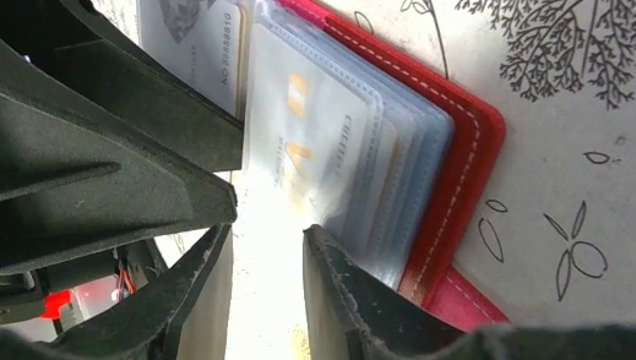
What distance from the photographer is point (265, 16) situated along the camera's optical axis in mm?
153

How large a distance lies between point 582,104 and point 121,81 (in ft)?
0.449

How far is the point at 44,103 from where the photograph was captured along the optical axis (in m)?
0.126

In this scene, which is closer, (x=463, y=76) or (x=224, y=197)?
(x=463, y=76)

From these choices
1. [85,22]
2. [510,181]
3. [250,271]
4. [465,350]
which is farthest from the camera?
[250,271]

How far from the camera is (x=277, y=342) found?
0.225 metres

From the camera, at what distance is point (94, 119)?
0.133 m

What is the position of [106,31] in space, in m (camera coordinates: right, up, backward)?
(-0.072, 0.050, -0.172)

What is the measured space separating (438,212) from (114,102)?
0.115 metres

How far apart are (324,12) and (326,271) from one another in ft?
0.233

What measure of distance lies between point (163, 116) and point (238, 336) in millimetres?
132

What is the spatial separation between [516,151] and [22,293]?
0.341m

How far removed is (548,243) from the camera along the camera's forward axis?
107 millimetres

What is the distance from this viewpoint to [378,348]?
0.064 meters

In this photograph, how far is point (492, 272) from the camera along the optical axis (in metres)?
0.121

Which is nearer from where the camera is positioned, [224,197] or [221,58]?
[224,197]

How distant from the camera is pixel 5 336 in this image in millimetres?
32

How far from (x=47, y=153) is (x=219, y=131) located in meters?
0.057

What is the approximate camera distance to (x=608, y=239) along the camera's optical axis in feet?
0.319

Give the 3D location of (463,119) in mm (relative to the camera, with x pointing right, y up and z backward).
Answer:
(30, 13, -114)

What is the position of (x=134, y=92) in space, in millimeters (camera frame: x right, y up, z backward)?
(-62, 30, -173)

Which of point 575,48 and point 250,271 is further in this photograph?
point 250,271

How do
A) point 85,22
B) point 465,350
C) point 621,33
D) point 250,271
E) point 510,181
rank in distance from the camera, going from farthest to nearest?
point 250,271 > point 85,22 > point 510,181 > point 621,33 > point 465,350
